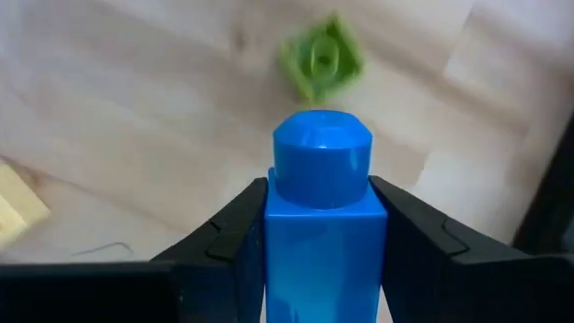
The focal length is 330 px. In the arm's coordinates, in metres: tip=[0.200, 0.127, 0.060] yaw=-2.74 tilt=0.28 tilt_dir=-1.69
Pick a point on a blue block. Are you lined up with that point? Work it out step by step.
Blue block: pixel (320, 216)
Where the gripper would land: (325, 195)
Error right in the picture ≈ -0.008 m
Error up in the picture ≈ 0.004 m
Picture right, in the arm's axes = (cos(yaw), sin(yaw)) = (cos(-2.74), sin(-2.74)) = (-0.920, -0.391)
Picture up, in the arm's axes = (-sin(yaw), cos(yaw)) = (0.391, -0.920)
Move = error right × picture right + error up × picture up = -0.008 × (-0.920, -0.391) + 0.004 × (0.391, -0.920) = (0.009, -0.001) m
Target = tip + move = (0.200, 0.127) + (0.009, -0.001) = (0.209, 0.126) m
Distance to move = √(0.009² + (-0.001)²) = 0.009 m
Lined up (within 0.02 m)? 0.009 < 0.02, so yes
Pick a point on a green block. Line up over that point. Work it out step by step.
Green block: pixel (322, 57)
Where the gripper would land: (325, 195)
Error right in the picture ≈ 0.010 m
Error up in the picture ≈ 0.051 m
Picture right, in the arm's axes = (cos(yaw), sin(yaw)) = (cos(-2.74), sin(-2.74)) = (-0.920, -0.391)
Picture up, in the arm's axes = (-sin(yaw), cos(yaw)) = (0.391, -0.920)
Move = error right × picture right + error up × picture up = 0.010 × (-0.920, -0.391) + 0.051 × (0.391, -0.920) = (0.011, -0.051) m
Target = tip + move = (0.200, 0.127) + (0.011, -0.051) = (0.211, 0.076) m
Distance to move = √(0.011² + (-0.051)²) = 0.052 m
Lined up already (within 0.02 m)? 0.052 ≥ 0.02, so no
